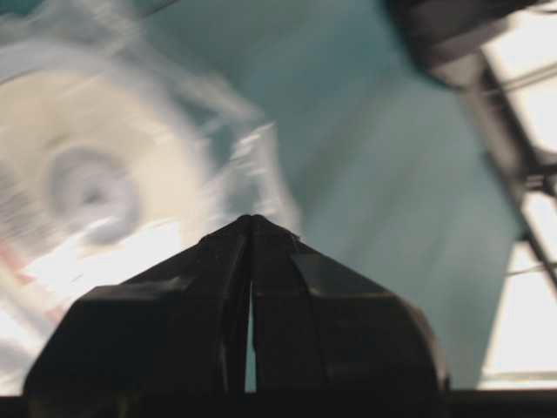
What's the range from the camera to the spot at pixel 165,76?
The depth is 14.3 inches.
Taking 10 inches as the threshold, is the spot at pixel 257,69 beyond it from the camera? Yes or no?
yes
does the spot at pixel 167,71 exceed 30 inches in distance from the camera
Yes or no?
no
Depth reading at the spot at pixel 16,252?
Approximately 10.0 inches.
How far is the spot at pixel 16,252 to the spot at pixel 257,69?
Around 9.5 inches.
what depth is the spot at pixel 40,100 at
About 11.2 inches from the camera.
